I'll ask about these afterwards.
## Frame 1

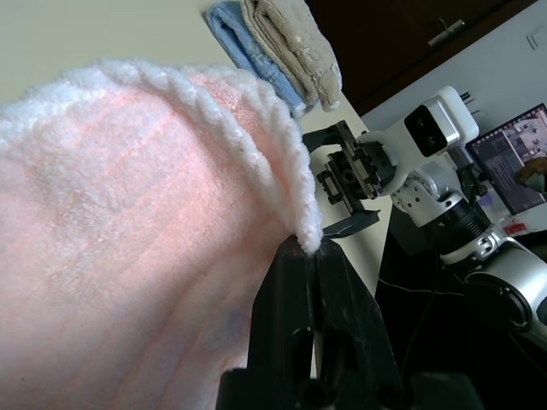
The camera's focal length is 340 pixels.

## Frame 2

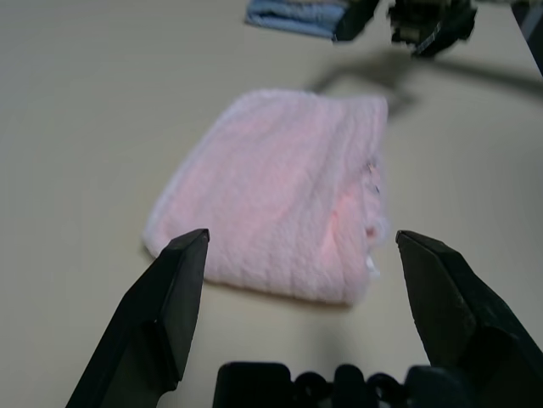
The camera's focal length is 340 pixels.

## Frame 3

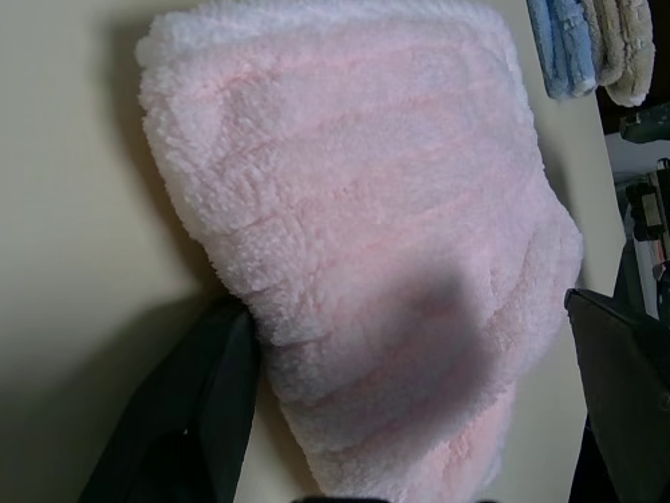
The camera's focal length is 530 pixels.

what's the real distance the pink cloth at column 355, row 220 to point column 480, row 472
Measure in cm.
8
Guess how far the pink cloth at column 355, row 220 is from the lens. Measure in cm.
12
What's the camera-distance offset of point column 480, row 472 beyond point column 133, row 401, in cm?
6
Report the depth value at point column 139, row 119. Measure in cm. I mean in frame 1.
13
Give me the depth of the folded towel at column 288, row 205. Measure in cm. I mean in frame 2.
20
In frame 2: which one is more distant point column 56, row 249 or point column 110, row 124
point column 110, row 124
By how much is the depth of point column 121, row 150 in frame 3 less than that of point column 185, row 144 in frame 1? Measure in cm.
3
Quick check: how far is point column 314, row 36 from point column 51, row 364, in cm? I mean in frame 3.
8
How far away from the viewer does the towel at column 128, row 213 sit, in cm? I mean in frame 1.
13
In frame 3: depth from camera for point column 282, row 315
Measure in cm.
11
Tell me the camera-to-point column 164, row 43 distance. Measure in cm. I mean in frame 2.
44
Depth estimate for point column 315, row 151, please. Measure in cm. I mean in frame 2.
23
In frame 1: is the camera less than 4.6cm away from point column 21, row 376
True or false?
false
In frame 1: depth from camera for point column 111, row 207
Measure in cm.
13
